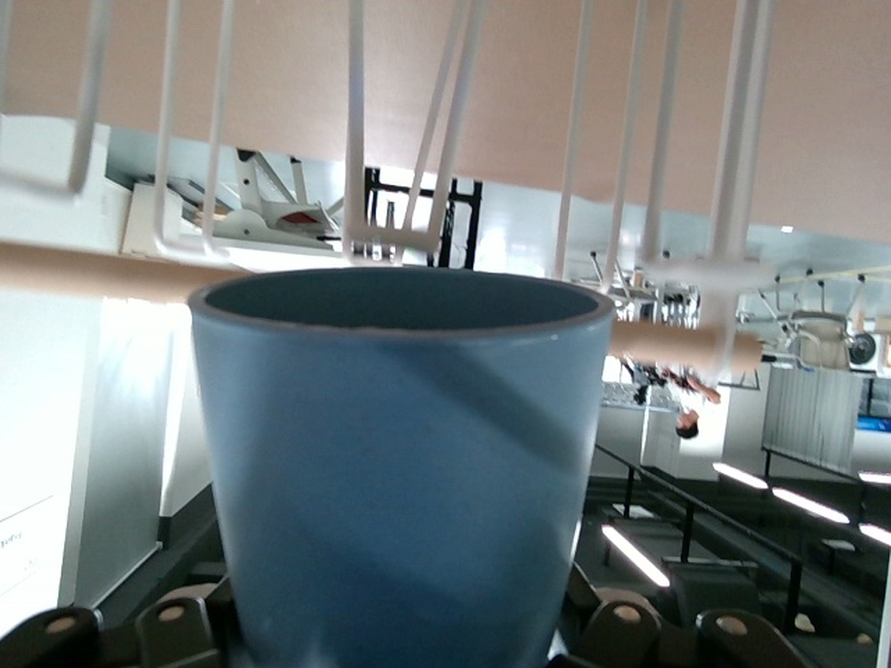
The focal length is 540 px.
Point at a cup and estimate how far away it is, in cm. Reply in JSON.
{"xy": [396, 458], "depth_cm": 7.9}
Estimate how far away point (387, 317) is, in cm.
13.9
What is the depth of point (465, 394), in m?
0.077
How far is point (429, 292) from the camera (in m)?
0.139
